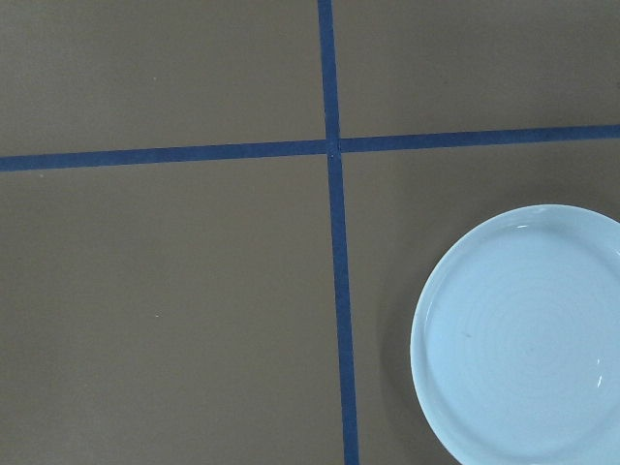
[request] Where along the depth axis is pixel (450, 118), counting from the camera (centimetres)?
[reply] Approximately 32.3 centimetres.
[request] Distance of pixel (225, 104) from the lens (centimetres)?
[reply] Approximately 31.9 centimetres.
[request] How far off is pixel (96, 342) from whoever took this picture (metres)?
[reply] Approximately 0.312 metres.
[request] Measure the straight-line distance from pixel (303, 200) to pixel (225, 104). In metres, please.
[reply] Approximately 0.087 metres.
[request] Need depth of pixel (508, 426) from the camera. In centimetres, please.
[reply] Approximately 30.9 centimetres.
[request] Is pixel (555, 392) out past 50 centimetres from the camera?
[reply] No.
